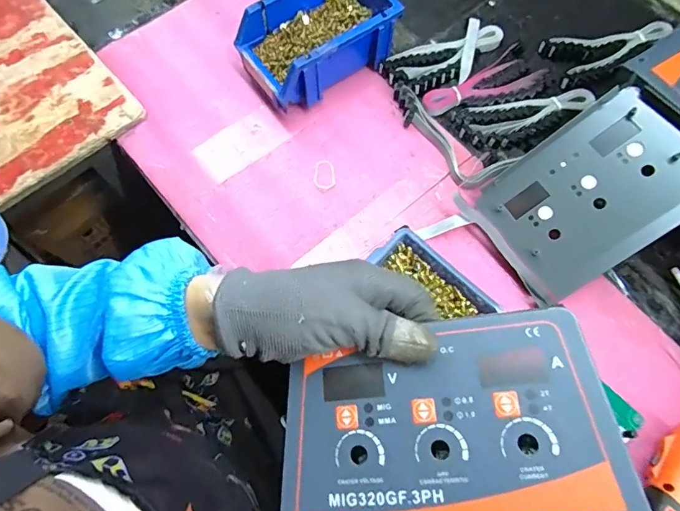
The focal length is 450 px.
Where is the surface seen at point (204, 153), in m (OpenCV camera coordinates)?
(-0.148, -0.110, 0.490)

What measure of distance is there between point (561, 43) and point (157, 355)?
1.811 feet

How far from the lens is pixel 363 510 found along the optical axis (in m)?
0.260

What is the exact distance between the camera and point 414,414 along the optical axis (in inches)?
10.65

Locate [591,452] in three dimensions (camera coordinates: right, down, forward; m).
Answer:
(0.133, 0.104, 0.243)

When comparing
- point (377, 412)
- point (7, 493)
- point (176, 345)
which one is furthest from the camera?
point (176, 345)

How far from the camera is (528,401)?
0.847 ft

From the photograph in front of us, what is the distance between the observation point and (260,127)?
507 millimetres

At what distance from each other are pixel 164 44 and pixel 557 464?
58.3cm

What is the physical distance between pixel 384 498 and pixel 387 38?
0.447m

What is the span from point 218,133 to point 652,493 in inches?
20.53

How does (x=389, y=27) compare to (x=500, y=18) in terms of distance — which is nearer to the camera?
(x=389, y=27)

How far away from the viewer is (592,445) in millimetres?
244

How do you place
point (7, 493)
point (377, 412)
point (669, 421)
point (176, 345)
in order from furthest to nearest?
point (669, 421)
point (176, 345)
point (377, 412)
point (7, 493)

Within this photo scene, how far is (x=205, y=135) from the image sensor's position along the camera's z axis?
50.1 cm

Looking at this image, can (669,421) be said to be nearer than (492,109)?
Yes

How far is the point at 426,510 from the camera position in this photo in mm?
253

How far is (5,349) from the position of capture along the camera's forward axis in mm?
285

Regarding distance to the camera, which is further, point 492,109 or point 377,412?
point 492,109

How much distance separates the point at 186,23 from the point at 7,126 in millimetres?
237

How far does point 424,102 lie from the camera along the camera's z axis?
1.675 feet

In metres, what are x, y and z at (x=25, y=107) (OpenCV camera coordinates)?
(-0.351, -0.166, 0.502)

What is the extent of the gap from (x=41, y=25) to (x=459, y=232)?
55.2 centimetres
